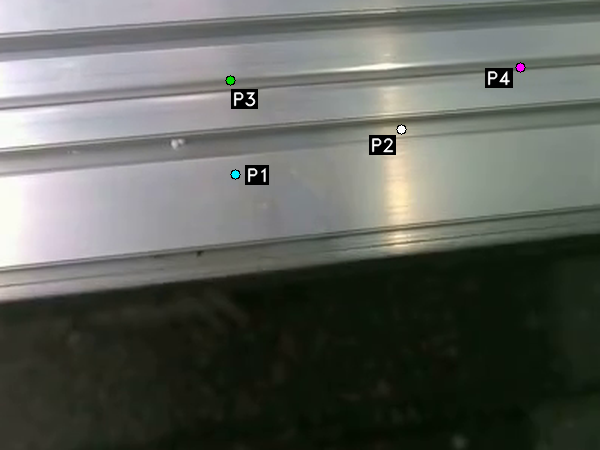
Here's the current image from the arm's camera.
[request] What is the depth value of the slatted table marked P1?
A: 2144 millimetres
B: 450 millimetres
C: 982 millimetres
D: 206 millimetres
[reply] D: 206 millimetres
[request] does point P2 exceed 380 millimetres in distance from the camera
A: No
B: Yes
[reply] A: No
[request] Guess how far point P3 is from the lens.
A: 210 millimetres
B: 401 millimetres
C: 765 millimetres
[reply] A: 210 millimetres
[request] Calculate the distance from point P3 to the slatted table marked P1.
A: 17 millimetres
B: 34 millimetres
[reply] B: 34 millimetres
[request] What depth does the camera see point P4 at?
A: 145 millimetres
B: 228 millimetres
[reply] B: 228 millimetres
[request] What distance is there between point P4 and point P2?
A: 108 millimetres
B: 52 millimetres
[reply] B: 52 millimetres
